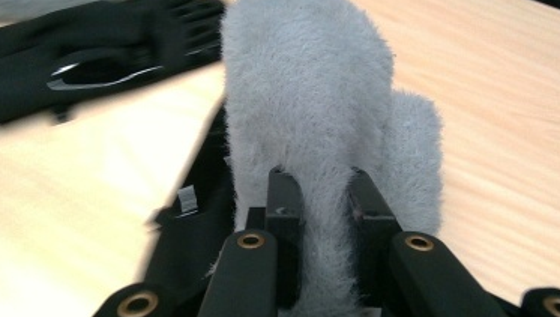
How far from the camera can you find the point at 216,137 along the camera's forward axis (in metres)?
0.201

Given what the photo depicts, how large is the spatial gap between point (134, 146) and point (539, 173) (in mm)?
261

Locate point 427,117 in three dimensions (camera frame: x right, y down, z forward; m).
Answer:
(0.064, -0.018, 0.141)

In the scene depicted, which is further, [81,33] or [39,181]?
[81,33]

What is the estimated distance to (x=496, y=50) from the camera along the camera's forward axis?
0.882 feet

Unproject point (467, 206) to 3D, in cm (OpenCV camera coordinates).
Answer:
(11.3, 2.9, 19.5)

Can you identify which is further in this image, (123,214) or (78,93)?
(78,93)

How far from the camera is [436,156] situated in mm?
128

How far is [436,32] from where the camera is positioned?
0.277 meters

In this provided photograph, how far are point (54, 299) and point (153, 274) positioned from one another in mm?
54

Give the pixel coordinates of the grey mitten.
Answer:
(304, 98)

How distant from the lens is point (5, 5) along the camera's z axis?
26.3 centimetres

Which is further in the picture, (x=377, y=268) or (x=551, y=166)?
(x=551, y=166)

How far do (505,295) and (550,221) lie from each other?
5.9 cm

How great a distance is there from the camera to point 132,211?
7.31 inches

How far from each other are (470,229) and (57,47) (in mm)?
291

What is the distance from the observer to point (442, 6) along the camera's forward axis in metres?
0.296

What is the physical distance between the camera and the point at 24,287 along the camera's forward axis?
0.531 ft
